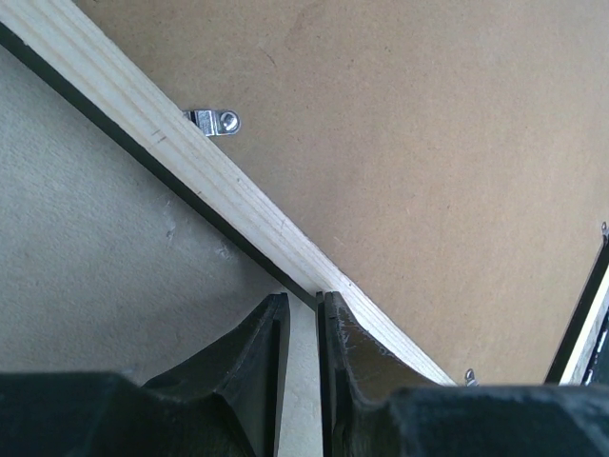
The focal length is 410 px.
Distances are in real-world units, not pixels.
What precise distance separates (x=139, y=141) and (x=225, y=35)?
0.151 feet

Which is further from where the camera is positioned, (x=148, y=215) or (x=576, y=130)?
(x=576, y=130)

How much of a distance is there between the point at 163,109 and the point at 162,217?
0.04m

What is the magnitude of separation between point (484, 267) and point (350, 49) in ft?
0.47

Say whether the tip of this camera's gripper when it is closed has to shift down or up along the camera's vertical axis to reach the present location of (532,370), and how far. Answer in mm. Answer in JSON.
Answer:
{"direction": "down", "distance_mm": 75}

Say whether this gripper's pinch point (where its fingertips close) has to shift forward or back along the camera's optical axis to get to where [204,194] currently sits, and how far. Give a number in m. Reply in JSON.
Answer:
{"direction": "back", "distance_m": 0.028}

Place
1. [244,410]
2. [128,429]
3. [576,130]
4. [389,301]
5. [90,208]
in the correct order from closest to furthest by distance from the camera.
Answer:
[128,429] < [244,410] < [90,208] < [389,301] < [576,130]

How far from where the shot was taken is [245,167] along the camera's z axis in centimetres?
13.7

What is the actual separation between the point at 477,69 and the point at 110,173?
0.18 m

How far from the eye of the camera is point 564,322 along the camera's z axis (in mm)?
304

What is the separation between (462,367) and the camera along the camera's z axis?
8.96 inches

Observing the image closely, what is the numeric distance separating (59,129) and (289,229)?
0.233 ft

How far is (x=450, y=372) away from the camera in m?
0.22

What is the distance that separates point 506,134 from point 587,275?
6.88 inches

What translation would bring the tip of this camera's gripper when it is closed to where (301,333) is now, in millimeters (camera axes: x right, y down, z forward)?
(-1, 17, 20)

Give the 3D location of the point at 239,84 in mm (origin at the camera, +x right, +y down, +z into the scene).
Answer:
(-21, -46, 133)

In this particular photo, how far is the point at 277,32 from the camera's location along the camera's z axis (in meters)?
0.14

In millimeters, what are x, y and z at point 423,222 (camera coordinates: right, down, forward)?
(57, -3, 193)

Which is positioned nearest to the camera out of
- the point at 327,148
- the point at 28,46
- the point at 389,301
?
the point at 28,46

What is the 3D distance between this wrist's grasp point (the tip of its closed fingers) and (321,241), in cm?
2.5

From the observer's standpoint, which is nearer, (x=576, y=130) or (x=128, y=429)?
(x=128, y=429)

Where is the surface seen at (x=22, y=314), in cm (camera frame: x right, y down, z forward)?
(-7.7, 2.3, 11.4)

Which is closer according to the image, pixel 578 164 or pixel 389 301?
pixel 389 301

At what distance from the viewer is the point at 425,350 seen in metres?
0.20

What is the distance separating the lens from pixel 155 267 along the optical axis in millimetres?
132

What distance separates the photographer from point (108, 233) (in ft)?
0.41

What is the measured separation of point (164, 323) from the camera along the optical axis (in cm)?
13.6
